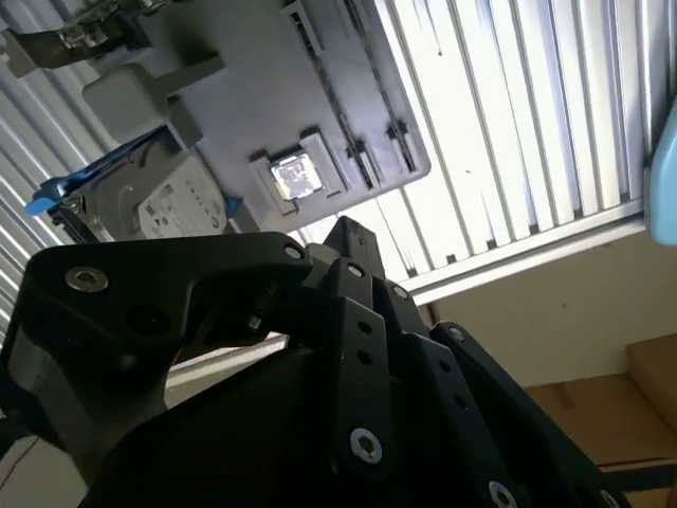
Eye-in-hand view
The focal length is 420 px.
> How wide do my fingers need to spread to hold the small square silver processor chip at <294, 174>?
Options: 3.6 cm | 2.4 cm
3.6 cm
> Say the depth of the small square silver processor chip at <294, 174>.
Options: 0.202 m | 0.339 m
0.339 m
